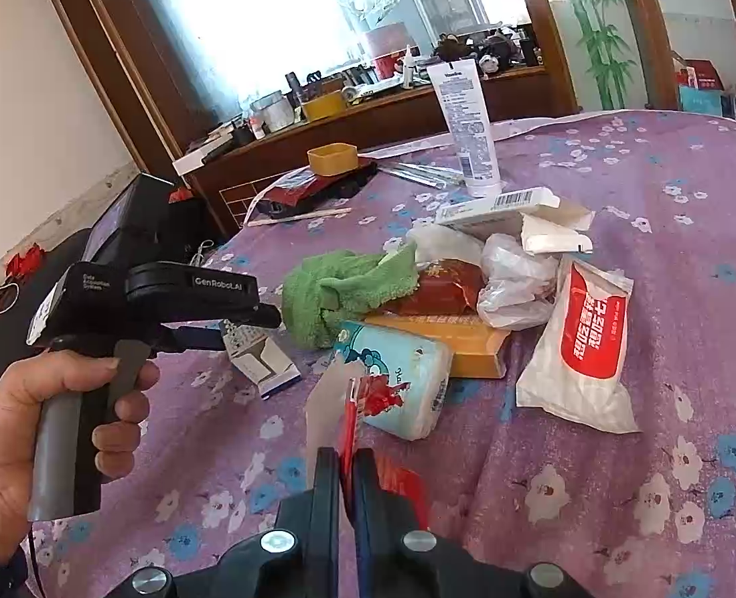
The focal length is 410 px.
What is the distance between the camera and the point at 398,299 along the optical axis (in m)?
0.256

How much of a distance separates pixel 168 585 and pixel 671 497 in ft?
0.636

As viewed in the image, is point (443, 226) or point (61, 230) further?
point (61, 230)

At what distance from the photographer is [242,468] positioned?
0.239m

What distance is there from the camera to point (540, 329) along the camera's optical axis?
0.237 meters

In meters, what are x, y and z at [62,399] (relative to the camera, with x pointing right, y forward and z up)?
(-0.157, 0.165, -0.047)

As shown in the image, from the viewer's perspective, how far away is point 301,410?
0.267 meters

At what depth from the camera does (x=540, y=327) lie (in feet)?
0.783

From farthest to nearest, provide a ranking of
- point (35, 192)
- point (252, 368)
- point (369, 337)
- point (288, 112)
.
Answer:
point (35, 192) → point (288, 112) → point (252, 368) → point (369, 337)

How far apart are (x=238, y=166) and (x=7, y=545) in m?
1.226

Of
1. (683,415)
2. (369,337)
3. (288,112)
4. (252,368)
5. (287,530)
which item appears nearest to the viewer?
(287,530)

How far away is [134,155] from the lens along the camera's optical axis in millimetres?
1403

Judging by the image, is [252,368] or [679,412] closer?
[679,412]

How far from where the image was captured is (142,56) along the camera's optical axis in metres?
1.137

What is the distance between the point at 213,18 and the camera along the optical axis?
1118mm

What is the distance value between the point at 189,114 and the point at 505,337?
151.6 centimetres

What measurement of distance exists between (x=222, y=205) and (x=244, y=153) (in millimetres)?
294

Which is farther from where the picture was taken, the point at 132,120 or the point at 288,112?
the point at 132,120

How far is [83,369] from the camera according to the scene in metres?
0.168

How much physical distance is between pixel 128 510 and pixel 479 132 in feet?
1.580

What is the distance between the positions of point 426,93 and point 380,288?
75.9cm

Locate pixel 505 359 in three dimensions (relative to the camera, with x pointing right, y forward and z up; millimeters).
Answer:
(81, 231, -34)

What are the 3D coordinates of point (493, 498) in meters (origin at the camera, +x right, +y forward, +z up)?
(0.058, 0.162, -0.087)
